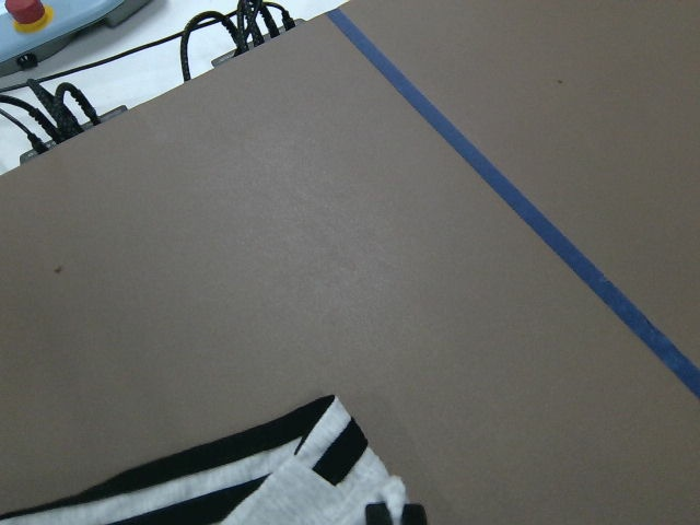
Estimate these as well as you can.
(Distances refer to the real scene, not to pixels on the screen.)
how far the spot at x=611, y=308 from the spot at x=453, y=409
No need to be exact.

Looks like 0.09 m.

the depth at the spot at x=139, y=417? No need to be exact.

Roughly 0.22 m from the viewpoint.

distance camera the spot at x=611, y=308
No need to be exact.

Around 0.24 m.

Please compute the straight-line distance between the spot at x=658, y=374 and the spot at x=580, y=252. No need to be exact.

It comes to 0.07 m.

